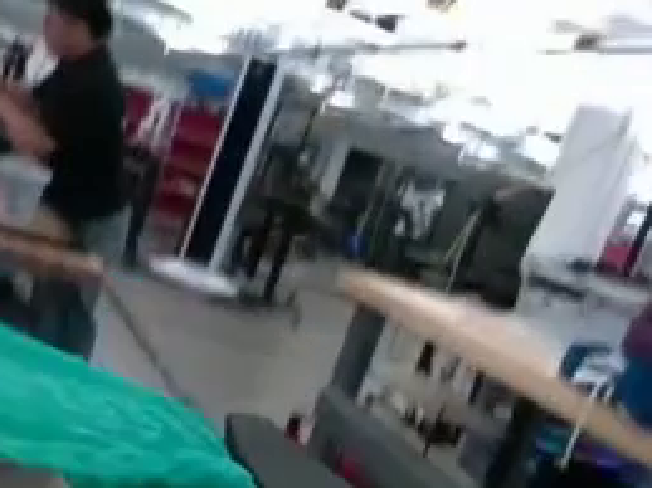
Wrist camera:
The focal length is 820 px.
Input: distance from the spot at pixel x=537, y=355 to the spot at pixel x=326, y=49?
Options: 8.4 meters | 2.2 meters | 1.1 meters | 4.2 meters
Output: 4.2 meters
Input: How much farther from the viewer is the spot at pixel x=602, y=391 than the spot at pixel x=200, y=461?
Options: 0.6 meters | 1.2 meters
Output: 1.2 meters
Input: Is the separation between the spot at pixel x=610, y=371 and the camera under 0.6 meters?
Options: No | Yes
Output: No
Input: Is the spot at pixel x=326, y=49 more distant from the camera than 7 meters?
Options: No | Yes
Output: No
